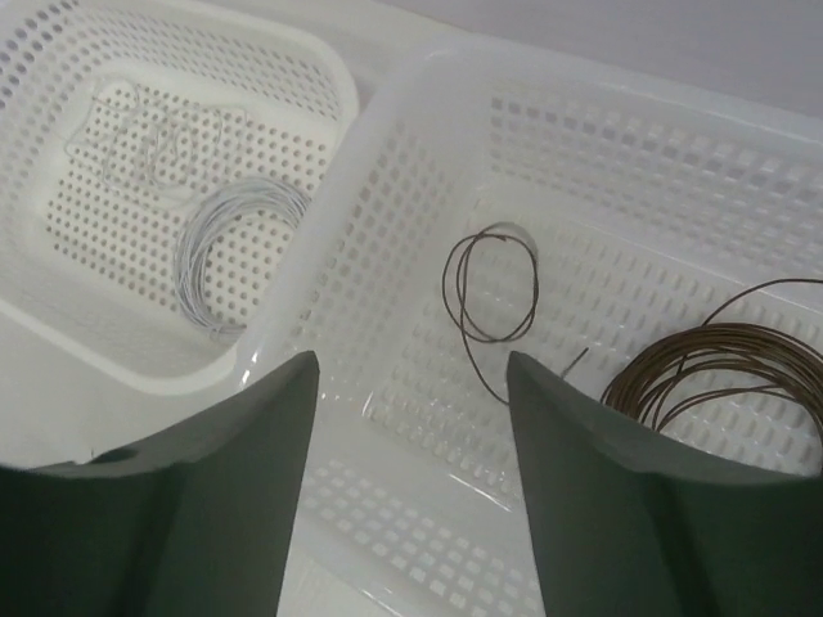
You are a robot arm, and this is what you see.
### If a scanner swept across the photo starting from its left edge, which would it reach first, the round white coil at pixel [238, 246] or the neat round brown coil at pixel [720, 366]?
the round white coil

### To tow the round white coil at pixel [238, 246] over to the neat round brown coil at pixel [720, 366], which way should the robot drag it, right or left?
right

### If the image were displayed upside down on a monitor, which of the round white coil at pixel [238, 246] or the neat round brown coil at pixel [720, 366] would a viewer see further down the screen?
the round white coil

